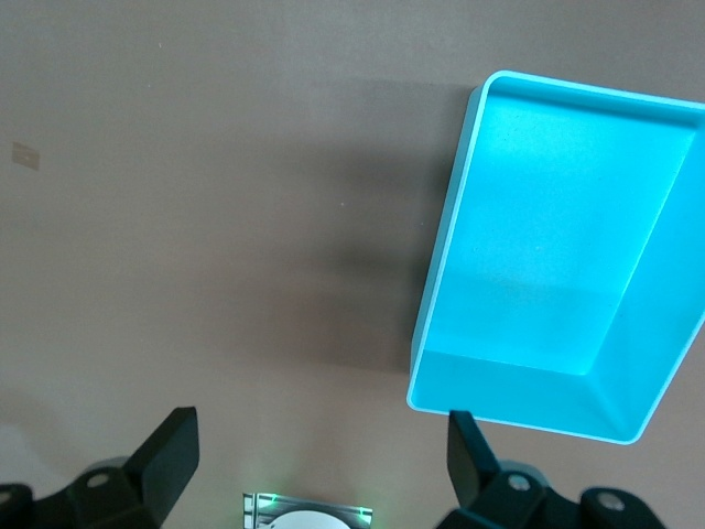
**How much does the wrist need to advance for the fingertips to be even with the teal bin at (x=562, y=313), in centimeters?**
About 32.0 centimeters.

**What is the lateral distance, with direction, from the gripper tips to the teal bin, in centimeters?**
Right: 25.2 centimeters.

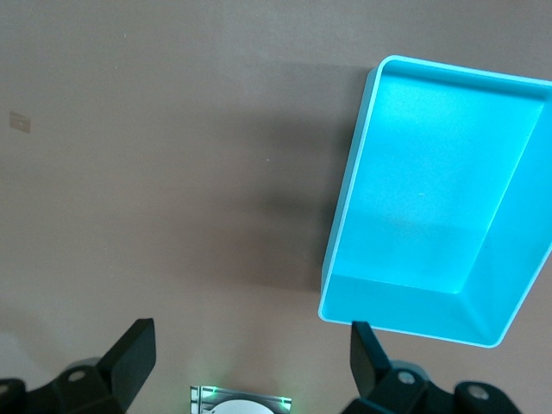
**How much does the wrist need to advance for the fingertips to be even with the teal bin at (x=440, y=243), in centimeters?**
About 31.9 centimeters.

**What is the lateral distance, with direction, from the gripper tips to the teal bin, in centimeters?**
Right: 25.2 centimeters.

